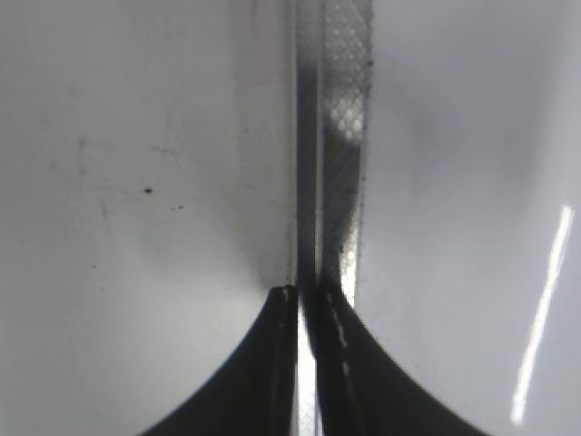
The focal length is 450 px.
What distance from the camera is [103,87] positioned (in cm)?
10.2

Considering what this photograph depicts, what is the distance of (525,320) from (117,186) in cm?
12.2

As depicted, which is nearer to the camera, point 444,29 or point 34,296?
point 444,29

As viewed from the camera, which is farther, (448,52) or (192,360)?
(192,360)

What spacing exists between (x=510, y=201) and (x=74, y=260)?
116 mm

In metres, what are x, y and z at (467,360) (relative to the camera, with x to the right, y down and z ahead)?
(0.055, 0.049, 0.140)

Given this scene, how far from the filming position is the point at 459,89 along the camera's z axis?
10.7 cm

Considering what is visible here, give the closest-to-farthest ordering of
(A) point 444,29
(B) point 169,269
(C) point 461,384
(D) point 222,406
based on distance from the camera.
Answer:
(D) point 222,406 → (A) point 444,29 → (B) point 169,269 → (C) point 461,384

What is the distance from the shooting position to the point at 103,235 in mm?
117

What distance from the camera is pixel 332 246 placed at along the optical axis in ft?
0.398

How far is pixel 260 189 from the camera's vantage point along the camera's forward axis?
0.115 metres

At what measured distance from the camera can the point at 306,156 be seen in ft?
0.366

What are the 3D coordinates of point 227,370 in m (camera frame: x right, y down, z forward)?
(-0.011, 0.030, 0.081)

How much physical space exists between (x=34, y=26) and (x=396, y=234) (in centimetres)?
9.9

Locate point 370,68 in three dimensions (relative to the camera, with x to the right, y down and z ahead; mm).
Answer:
(19, -31, 104)

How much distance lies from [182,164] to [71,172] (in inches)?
1.06

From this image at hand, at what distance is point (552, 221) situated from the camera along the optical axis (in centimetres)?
12.2

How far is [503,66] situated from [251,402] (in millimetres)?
91

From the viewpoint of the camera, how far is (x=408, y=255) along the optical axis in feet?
0.407

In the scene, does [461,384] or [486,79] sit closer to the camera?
[486,79]

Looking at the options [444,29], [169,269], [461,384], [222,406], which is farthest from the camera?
[461,384]

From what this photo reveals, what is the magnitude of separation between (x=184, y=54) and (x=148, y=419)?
0.113 metres

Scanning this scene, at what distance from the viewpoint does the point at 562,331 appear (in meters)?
0.137
